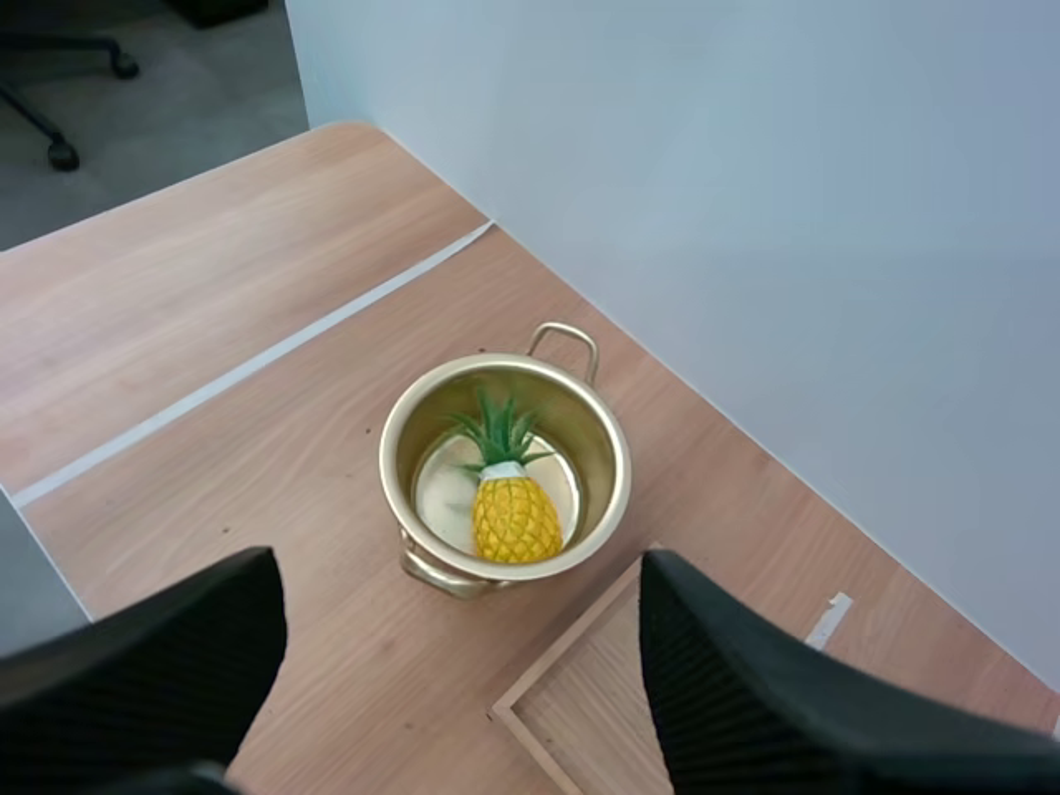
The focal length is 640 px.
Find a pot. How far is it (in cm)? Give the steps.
Position in the image: (428, 489)
Edge pixels: (388, 498), (620, 428)
Size in pixels = √((620 - 388)² + (498 - 428)²) = 242 px
Actual size ≈ 16.3 cm
Depth = focal length · actual size / size in pixels = 640 · 16.3 / 242 = 43.1 cm
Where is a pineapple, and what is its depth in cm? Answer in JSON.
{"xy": [514, 514], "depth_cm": 41.5}
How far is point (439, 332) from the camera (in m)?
0.557
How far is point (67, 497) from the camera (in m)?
0.432
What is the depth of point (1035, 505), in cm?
39.6
